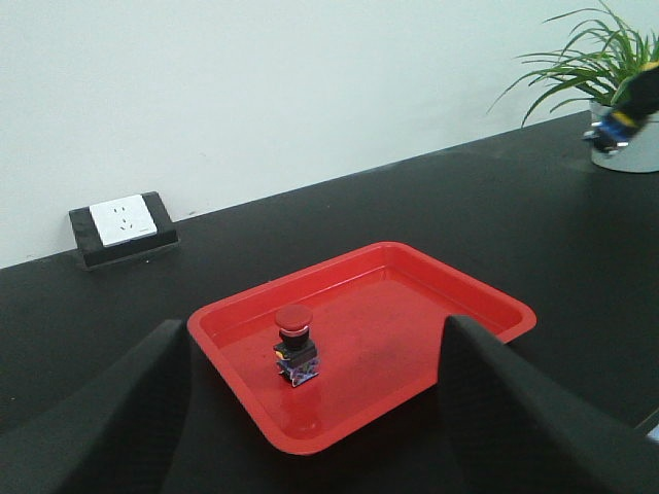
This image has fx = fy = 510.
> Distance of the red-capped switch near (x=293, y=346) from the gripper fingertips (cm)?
around 40.0 cm
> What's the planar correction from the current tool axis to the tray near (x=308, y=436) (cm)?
left 0.5 cm, down 27.7 cm
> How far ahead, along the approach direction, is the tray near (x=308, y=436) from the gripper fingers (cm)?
around 25.7 cm
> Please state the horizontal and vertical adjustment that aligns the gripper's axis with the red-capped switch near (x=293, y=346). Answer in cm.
left 1.9 cm, down 22.9 cm
